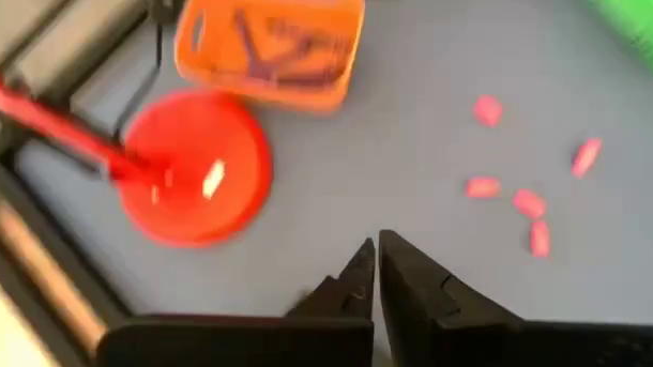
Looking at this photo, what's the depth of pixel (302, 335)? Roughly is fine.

Estimated at 35 millimetres.

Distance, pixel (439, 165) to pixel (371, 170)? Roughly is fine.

Roughly 60 millimetres in a straight line.

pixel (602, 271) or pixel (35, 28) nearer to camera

Pretty sure it's pixel (602, 271).

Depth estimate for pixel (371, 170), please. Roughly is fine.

316 millimetres from the camera.

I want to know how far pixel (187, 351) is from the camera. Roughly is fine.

Approximately 36 millimetres.

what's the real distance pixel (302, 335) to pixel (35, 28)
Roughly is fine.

Just about 503 millimetres.

